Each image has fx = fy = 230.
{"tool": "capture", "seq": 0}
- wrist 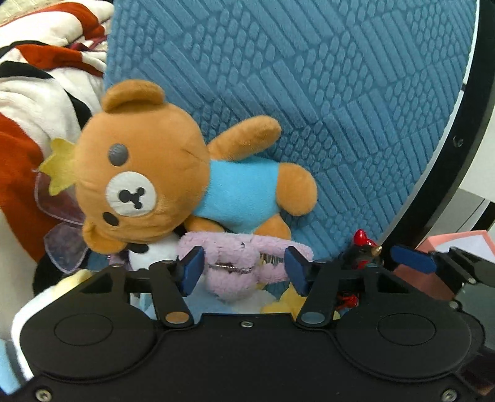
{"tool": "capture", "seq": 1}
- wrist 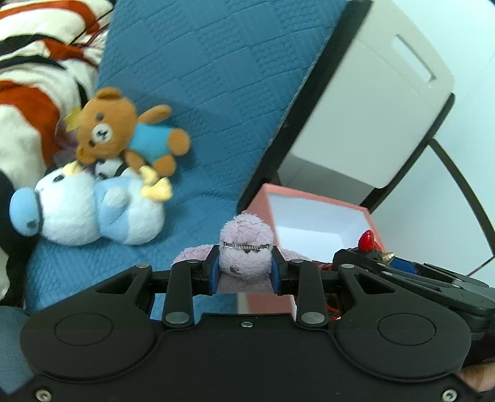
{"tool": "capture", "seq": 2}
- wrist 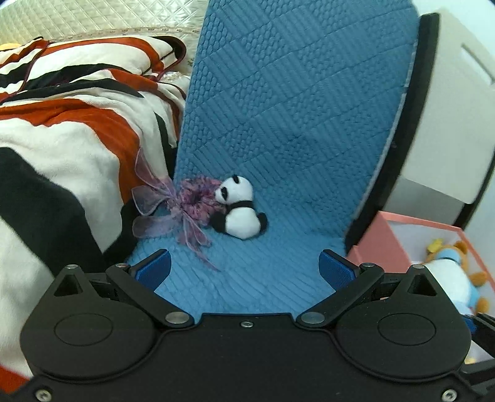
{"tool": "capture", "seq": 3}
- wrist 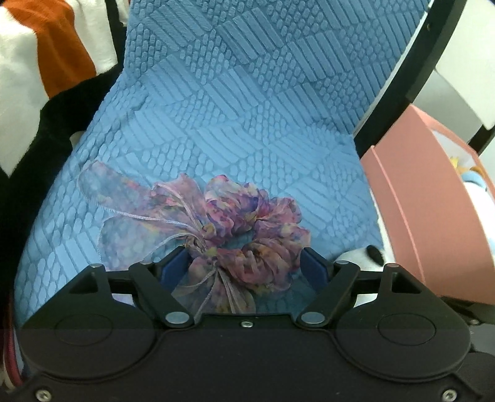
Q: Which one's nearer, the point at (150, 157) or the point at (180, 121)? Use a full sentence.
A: In the depth comparison of the point at (150, 157) and the point at (180, 121), the closer one is the point at (150, 157).
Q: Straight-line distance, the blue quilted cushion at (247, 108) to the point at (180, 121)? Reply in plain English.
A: Straight-line distance, the blue quilted cushion at (247, 108) to the point at (180, 121): 8.6 cm.
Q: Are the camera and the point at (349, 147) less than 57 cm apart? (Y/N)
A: Y
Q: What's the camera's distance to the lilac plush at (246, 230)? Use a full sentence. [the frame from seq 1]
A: The lilac plush at (246, 230) appears at a camera distance of 12.3 cm.
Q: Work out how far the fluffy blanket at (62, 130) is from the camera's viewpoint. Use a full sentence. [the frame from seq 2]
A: The fluffy blanket at (62, 130) sits 25.1 cm from the camera.
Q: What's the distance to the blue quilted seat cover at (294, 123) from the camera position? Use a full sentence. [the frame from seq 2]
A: Looking through the camera, the blue quilted seat cover at (294, 123) is about 35.0 cm away.
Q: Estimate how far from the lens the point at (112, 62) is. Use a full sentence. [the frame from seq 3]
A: The depth of the point at (112, 62) is 24.4 cm.
